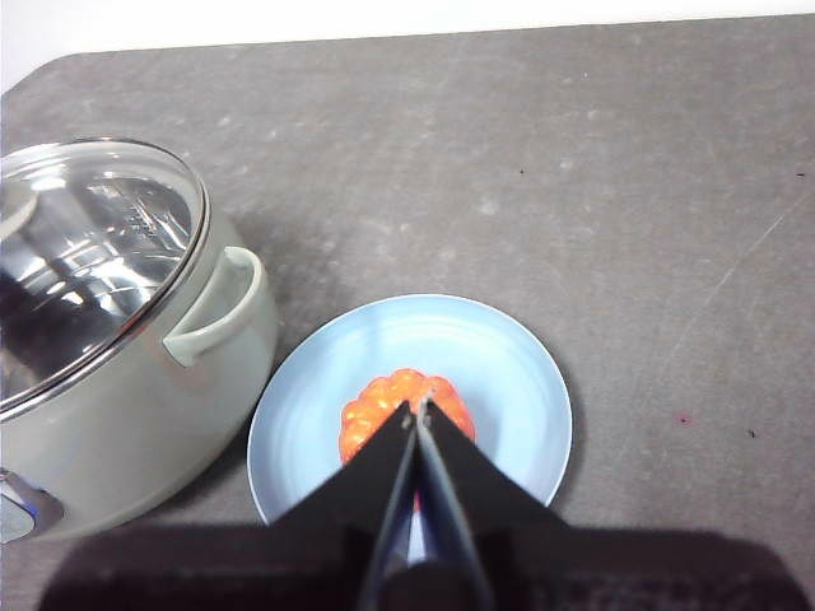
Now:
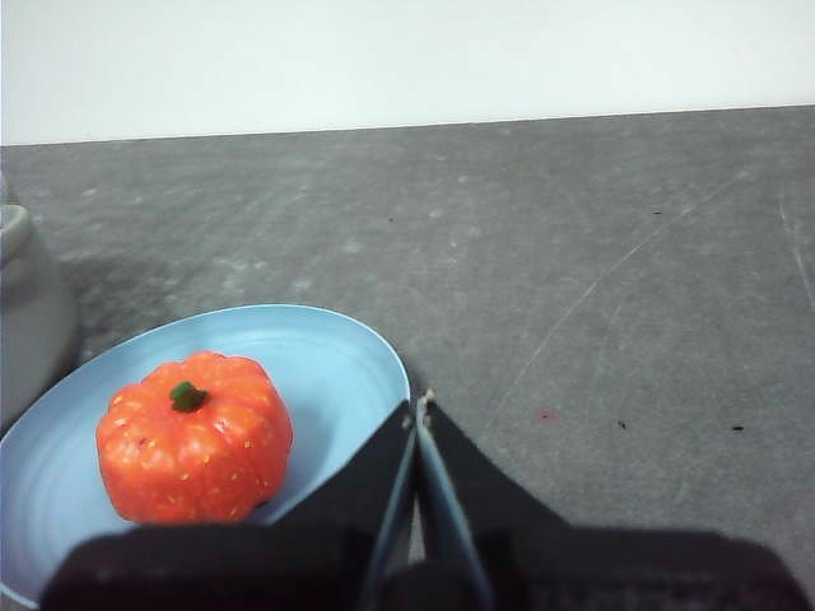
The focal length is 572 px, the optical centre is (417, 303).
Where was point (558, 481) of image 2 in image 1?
[694, 484]
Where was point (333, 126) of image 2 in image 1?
[445, 28]
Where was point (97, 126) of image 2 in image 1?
[208, 30]
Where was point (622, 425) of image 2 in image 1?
[752, 434]
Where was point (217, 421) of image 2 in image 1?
hidden
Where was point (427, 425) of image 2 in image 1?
on the gripper
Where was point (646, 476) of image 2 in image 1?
[769, 486]
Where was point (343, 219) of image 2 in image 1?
[474, 169]
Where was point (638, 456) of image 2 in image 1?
[764, 465]
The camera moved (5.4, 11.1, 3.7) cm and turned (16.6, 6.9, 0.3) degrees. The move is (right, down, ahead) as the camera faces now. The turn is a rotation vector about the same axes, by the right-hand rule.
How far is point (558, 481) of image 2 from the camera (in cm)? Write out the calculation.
Same point in image 1: (694, 484)
Lens distortion: small
With the camera's turn undone = (694, 484) rotated by (-16.6, -6.9, -0.3) degrees = (647, 673)
Disparity in y = 673 − 481 = 192 px
Pixels from centre = 673 − 303 = 370 px
Depth = (focal length × move down − pixels from centre × move ahead) / disparity = (572 × 11.1 − 370 × 3.7) / 192 = (6349.2 − 1369) / 192 = 4980.2 / 192 = 25.9 cm
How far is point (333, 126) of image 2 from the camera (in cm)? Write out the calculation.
Same point in image 1: (445, 28)
Lens distortion: small
With the camera's turn undone = (445, 28) rotated by (-16.6, -6.9, -0.3) degrees = (375, 212)
Disparity in y = 212 − 126 = 86 px
Pixels from centre = 212 − 303 = -91 px
Depth = (focal length × move down − pixels from centre × move ahead) / disparity = (572 × 11.1 − (-91) × 3.7) / 86 = (6349.2 − (-336.7)) / 86 = 6685.9 / 86 = 77.7 cm
